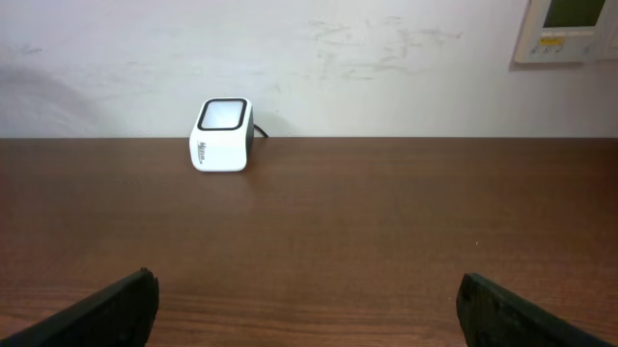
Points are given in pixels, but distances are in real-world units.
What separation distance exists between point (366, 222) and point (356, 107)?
28.0cm

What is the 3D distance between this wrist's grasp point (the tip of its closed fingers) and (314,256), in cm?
25.2

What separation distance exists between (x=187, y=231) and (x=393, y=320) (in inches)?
9.94

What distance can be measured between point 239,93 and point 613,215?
23.18 inches

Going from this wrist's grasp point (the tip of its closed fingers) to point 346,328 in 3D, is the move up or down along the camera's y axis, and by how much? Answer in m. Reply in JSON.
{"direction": "down", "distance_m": 0.098}

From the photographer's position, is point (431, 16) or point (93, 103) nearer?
point (431, 16)

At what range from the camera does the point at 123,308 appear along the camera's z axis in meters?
0.078

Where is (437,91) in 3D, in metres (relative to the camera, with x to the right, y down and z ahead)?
(0.242, -0.150, 0.574)

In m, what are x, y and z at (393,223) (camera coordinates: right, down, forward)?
(0.108, 0.063, 0.387)

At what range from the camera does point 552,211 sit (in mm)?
400

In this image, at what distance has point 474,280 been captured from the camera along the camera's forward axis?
0.087 m

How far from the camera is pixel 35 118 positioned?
645mm

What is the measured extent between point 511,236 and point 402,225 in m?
0.123

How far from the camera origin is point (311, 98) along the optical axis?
0.594 metres

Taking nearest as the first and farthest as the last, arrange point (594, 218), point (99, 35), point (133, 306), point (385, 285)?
1. point (133, 306)
2. point (385, 285)
3. point (594, 218)
4. point (99, 35)

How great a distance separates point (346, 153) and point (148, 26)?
41.4 centimetres

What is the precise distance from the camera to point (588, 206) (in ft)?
1.333

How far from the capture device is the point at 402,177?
483mm

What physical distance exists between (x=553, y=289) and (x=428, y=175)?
0.222 m

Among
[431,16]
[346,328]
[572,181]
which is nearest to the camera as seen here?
[346,328]

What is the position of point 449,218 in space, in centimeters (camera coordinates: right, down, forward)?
(18.0, 5.8, 39.2)

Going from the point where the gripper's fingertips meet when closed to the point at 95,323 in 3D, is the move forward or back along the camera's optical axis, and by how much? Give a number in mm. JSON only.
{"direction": "back", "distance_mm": 27}

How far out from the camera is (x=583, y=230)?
367mm

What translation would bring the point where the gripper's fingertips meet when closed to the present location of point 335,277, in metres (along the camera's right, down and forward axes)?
(0.030, 0.071, 0.220)

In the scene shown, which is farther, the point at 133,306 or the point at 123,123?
the point at 123,123

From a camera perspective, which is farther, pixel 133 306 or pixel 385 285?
pixel 385 285

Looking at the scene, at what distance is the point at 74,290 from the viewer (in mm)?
306
